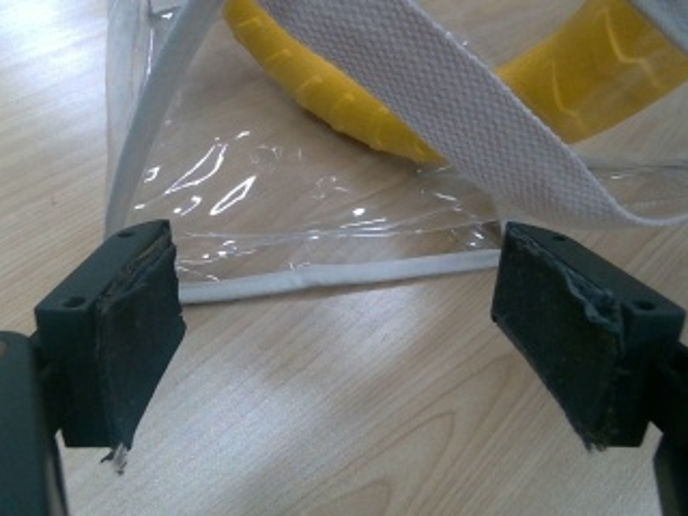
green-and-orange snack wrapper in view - no
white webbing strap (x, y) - (454, 97)
